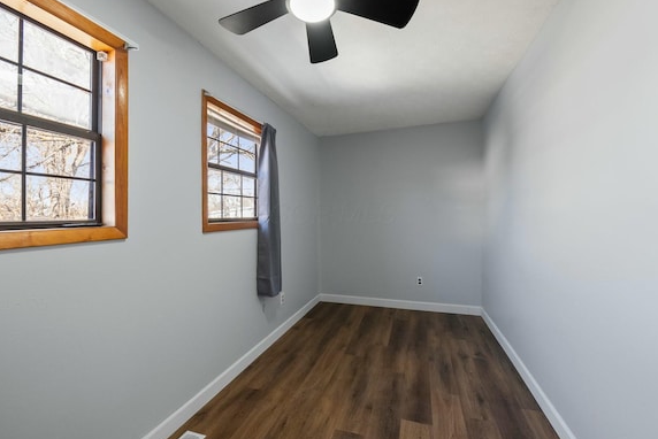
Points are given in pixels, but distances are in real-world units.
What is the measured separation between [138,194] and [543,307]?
248 centimetres

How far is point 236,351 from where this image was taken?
7.56ft

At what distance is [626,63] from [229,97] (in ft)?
7.35

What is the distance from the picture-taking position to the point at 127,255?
1428mm

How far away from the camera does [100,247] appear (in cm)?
131

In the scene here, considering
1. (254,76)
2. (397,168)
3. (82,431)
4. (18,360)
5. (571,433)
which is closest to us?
(18,360)

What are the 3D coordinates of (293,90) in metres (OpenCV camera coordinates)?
(-0.33, -1.21, 2.66)

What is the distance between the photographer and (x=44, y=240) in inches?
43.3

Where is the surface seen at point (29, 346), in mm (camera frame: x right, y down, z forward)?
(-1132, 477, 1077)

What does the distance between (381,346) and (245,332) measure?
1295 mm

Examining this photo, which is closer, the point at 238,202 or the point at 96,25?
the point at 96,25

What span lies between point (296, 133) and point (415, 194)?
5.74ft

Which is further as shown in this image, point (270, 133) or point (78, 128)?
point (270, 133)

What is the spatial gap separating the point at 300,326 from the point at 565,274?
2502 millimetres

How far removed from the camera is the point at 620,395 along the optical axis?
1.19 meters

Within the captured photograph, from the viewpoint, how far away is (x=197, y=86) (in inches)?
74.4

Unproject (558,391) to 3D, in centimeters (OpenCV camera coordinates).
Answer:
(131, 98, 171)

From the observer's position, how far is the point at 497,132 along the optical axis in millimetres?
2885

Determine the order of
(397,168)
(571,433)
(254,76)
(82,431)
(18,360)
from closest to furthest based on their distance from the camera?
(18,360)
(82,431)
(571,433)
(254,76)
(397,168)

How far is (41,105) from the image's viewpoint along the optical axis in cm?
117

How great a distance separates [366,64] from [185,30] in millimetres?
1285

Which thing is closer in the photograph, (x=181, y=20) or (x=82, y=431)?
(x=82, y=431)

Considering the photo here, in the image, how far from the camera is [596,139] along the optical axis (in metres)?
1.31
